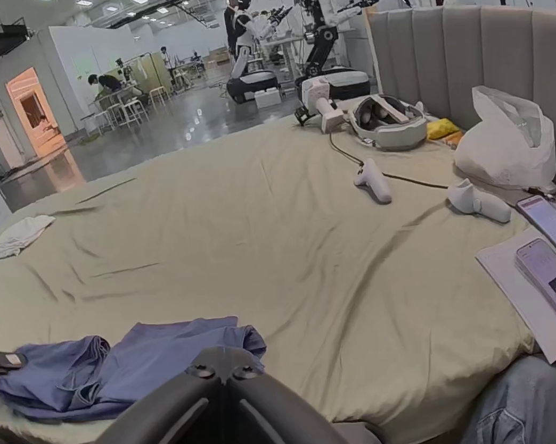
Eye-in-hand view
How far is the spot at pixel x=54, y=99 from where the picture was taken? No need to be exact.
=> roughly 545 cm
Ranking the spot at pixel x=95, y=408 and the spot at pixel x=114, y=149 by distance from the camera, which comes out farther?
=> the spot at pixel x=114, y=149
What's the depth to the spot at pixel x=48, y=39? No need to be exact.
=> roughly 475 cm
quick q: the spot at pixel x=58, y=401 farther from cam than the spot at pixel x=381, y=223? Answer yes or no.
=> no
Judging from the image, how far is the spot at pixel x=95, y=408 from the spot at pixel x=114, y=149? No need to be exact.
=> roughly 438 cm
